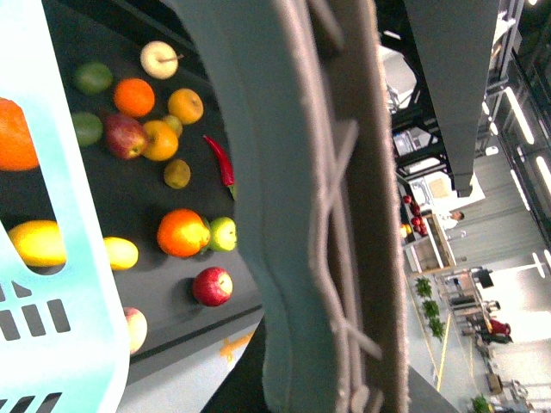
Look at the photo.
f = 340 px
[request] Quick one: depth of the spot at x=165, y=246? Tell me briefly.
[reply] The spot at x=165, y=246 sits about 62.1 centimetres away.
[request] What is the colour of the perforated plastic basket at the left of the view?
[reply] Pale blue
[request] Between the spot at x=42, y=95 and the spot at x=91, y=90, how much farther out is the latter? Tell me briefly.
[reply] Close to 40.5 centimetres.
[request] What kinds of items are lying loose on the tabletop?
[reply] Assorted fruits and a chilli pepper
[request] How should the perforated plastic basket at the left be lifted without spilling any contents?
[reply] Grip the rim and keep it level.
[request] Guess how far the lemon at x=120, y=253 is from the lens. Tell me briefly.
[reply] I'd say 51.0 centimetres.
